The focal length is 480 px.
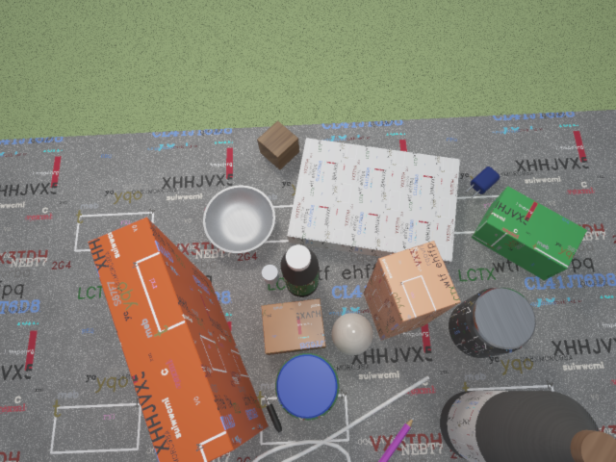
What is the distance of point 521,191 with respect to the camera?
749 millimetres

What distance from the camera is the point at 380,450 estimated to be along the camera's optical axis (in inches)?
25.02

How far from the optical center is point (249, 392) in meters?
0.613

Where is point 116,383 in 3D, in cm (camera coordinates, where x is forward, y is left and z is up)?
(67.1, 26.8, -21.4)

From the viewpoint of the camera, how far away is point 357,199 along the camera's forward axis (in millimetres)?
714

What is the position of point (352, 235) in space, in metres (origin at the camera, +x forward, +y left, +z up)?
(0.697, -0.065, -0.006)

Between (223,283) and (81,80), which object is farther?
(81,80)

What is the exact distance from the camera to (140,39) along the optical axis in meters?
1.947

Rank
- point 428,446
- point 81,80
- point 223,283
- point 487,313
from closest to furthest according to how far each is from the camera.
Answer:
point 487,313 → point 428,446 → point 223,283 → point 81,80

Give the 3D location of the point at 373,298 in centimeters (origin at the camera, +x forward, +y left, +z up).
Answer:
(62.8, -8.7, -8.9)

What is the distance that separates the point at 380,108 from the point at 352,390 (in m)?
1.363

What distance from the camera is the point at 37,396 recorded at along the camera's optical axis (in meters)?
0.668

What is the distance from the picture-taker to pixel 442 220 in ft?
2.298

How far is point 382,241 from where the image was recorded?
69.3 cm

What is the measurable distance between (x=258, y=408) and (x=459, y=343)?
284 mm

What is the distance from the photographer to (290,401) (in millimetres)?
547

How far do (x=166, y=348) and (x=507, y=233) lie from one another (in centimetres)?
47.3

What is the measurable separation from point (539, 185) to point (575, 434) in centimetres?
47.4

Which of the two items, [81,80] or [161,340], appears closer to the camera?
[161,340]

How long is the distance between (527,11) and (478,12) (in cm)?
19.9

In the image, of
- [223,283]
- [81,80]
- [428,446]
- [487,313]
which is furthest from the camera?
[81,80]

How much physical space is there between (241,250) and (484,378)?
15.31 inches

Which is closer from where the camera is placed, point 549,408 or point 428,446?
point 549,408
